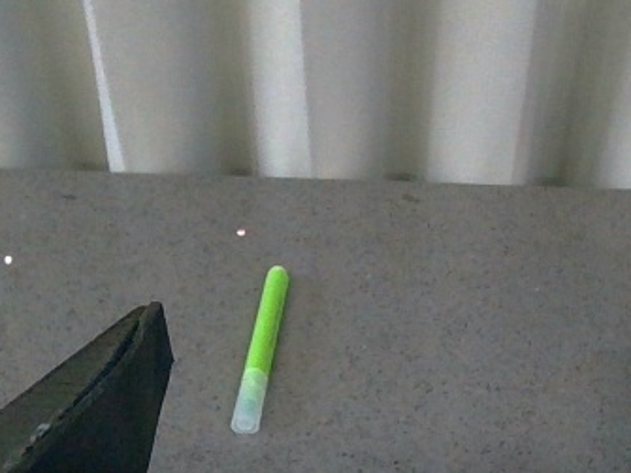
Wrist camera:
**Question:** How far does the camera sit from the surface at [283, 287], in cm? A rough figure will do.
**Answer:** ~53 centimeters

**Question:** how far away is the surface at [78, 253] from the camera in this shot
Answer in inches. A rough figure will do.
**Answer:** ~23 inches

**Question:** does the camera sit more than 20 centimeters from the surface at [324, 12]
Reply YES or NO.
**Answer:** YES

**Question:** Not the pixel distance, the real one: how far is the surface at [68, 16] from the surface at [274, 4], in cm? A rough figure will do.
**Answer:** ~17 centimeters

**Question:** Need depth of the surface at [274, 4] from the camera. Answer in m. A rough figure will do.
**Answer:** ~0.57 meters

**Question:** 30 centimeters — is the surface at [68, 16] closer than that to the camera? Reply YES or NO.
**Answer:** NO

